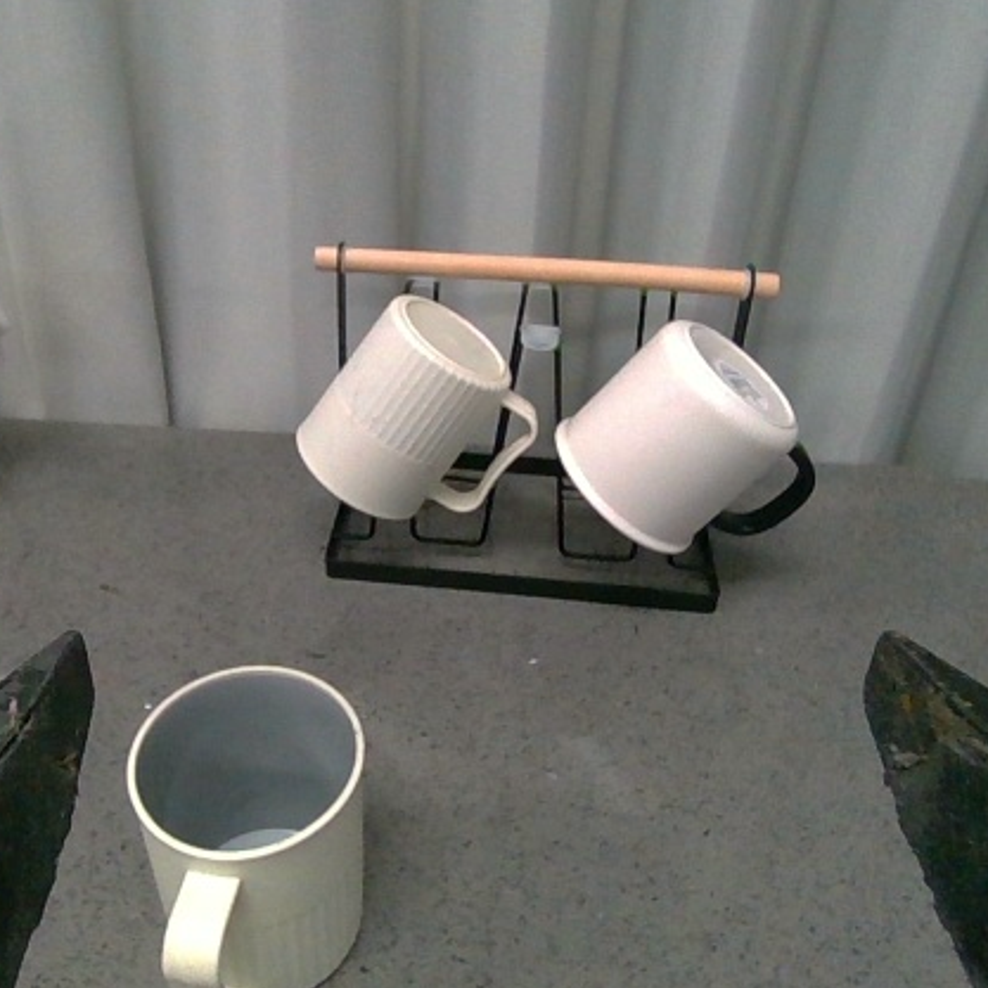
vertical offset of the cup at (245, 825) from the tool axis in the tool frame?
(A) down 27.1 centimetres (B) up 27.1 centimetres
A
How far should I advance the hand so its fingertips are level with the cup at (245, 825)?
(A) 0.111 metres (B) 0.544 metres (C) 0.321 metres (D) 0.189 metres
D
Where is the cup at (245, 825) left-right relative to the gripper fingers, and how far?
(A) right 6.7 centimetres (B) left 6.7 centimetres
B
